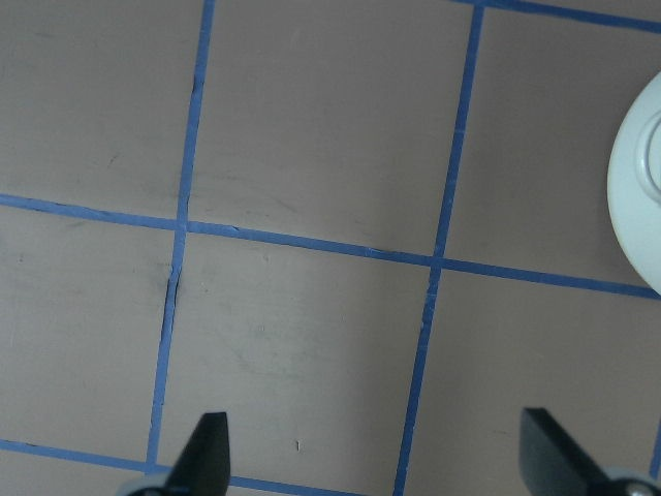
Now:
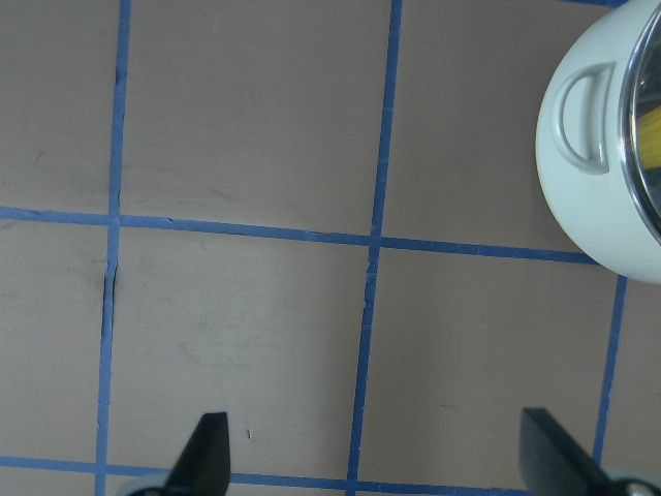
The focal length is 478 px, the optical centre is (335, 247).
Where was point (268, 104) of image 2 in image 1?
[339, 120]
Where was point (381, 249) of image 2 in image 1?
[443, 271]
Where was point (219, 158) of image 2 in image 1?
[288, 171]
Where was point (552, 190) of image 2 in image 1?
[623, 223]
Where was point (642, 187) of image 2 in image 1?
out of view
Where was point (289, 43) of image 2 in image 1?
[365, 61]
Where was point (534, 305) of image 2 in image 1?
[594, 337]
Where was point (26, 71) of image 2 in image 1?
[107, 75]
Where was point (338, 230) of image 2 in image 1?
[400, 249]
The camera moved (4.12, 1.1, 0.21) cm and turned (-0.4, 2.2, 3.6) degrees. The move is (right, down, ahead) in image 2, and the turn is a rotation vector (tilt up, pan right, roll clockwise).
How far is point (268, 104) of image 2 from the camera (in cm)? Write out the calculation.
In image 1: (339, 120)
Lens distortion: small
With the camera's turn undone = (339, 120) rotated by (0.4, -2.2, -3.6) degrees = (313, 117)
Shift in x = 313 - 268 = 45 px
Pixels from centre = 313 - 335 = -22 px
Depth = (focal length * move right - pixels from centre * move ahead) / shift = (478 * 4.12 - (-22) * 0.21) / 45 = (1969.36 - (-4.62)) / 45 = 1973.98 / 45 = 43.9 cm
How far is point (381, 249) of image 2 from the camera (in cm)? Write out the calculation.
In image 1: (443, 271)
Lens distortion: small
With the camera's turn undone = (443, 271) rotated by (0.4, -2.2, -3.6) degrees = (425, 261)
Shift in x = 425 - 381 = 44 px
Pixels from centre = 425 - 335 = 90 px
Depth = (focal length * move right - pixels from centre * move ahead) / shift = (478 * 4.12 - 90 * 0.21) / 44 = (1969.36 - 18.9) / 44 = 1950.46 / 44 = 44.3 cm
